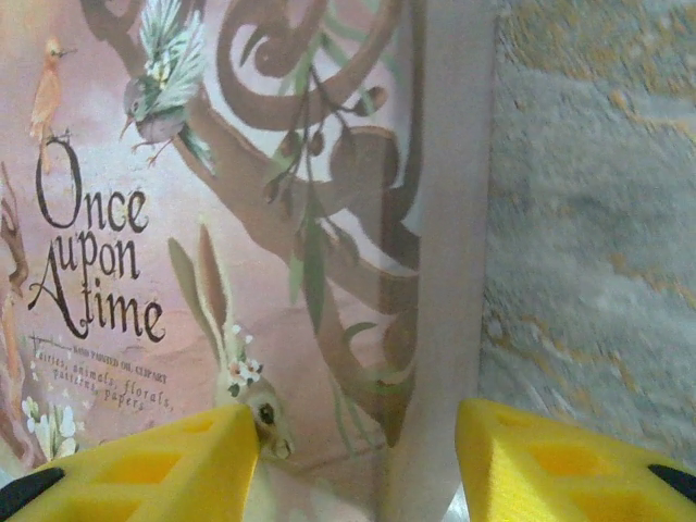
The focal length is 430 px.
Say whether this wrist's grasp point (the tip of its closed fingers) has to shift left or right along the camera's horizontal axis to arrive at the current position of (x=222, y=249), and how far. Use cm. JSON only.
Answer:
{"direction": "left", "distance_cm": 2.9}

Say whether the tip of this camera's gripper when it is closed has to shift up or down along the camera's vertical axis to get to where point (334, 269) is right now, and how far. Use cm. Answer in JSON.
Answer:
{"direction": "up", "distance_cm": 3.4}

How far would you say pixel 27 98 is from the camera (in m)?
0.132

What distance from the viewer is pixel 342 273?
0.262ft

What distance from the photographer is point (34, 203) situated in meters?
0.140

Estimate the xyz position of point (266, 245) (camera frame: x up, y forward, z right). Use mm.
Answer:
(3, 88, -17)

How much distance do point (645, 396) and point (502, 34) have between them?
0.401ft

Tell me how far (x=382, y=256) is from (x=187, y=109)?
56 mm

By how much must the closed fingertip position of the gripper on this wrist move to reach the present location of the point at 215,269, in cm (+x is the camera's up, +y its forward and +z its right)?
(3.4, 0.4, -3.2)

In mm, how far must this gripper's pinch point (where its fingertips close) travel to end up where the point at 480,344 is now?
71

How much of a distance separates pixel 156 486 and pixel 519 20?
0.512 ft

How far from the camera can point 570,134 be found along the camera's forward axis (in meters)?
0.131

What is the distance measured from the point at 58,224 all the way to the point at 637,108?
180 mm

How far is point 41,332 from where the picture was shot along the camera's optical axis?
5.81 inches

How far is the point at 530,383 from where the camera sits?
144 millimetres

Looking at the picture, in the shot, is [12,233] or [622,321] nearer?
[622,321]

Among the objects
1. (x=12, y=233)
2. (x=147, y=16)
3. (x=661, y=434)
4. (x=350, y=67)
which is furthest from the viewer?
(x=12, y=233)

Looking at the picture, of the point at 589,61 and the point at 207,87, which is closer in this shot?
the point at 207,87

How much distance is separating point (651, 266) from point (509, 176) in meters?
0.050

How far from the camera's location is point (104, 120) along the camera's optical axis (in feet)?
0.371

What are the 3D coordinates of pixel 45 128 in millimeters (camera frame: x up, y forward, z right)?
(41, 130, -94)

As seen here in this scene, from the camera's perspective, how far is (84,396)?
138mm

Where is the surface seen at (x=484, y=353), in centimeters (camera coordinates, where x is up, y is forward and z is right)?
(-3.3, 15.1, 4.8)

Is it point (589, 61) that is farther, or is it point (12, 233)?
point (12, 233)

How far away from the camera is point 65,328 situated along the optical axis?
0.139 meters

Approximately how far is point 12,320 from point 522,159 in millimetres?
192

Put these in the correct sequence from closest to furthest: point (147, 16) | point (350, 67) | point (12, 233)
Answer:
point (350, 67) → point (147, 16) → point (12, 233)
